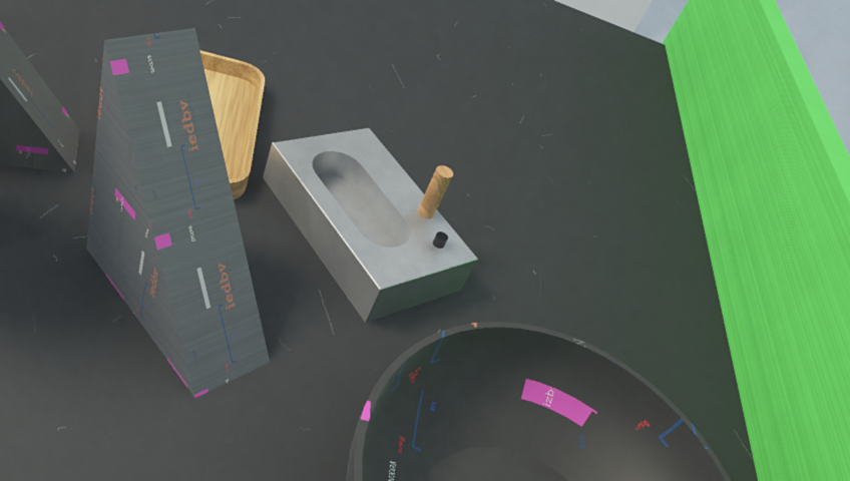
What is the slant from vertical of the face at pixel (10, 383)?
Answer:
90°
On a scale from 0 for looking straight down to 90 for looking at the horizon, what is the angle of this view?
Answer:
50°
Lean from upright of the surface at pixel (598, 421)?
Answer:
40°
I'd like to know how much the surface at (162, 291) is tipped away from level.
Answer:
89°
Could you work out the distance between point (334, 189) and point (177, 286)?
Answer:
6.6in
